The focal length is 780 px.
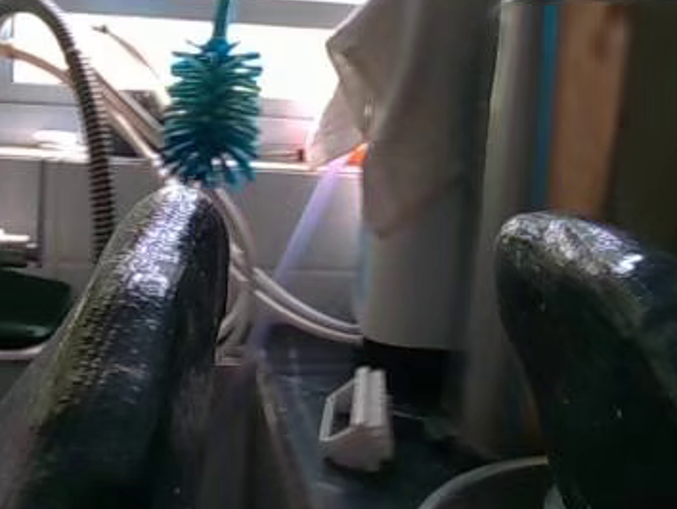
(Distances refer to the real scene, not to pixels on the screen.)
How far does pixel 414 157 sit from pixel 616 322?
0.38m

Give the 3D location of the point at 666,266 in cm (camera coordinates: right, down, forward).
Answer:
(3.3, 0.1, 7.9)

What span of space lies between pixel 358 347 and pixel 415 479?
0.17m

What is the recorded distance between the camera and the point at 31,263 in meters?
0.53

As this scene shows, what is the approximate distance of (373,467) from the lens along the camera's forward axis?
38.6 cm

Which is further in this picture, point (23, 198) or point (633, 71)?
point (23, 198)

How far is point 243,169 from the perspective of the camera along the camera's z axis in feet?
1.40

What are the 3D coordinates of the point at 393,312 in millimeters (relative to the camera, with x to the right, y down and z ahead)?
(33, 36, 485)

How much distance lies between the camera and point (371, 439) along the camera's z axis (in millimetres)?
385

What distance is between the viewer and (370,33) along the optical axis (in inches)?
18.58

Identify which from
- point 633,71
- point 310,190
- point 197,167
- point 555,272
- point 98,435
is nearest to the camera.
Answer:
point 98,435

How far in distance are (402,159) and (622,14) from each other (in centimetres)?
14.7

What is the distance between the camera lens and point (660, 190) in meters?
0.37

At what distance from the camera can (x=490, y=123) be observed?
396 millimetres

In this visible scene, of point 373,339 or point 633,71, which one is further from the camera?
point 373,339

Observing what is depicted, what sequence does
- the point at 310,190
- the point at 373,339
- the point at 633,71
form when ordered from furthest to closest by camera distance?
the point at 310,190 → the point at 373,339 → the point at 633,71

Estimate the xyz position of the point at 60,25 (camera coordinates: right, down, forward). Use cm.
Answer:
(-17.3, -14.3, 44.3)

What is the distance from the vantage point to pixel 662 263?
80 mm

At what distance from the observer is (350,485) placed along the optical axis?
0.37m

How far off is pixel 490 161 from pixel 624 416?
33.8 cm

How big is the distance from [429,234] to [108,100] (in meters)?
0.21

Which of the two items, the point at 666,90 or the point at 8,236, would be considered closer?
the point at 666,90

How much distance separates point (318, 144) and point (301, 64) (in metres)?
0.07
